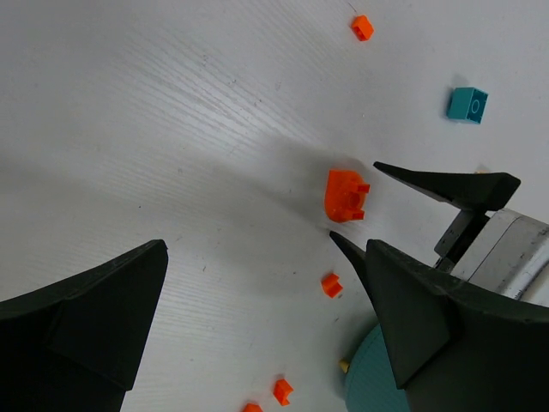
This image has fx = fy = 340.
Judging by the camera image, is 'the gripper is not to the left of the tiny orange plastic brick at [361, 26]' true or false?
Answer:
false
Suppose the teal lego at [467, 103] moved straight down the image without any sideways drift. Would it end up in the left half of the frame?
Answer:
no
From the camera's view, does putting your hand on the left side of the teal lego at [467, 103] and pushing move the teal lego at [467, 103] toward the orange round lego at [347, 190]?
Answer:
no
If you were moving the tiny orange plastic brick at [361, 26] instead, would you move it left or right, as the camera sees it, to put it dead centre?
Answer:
left
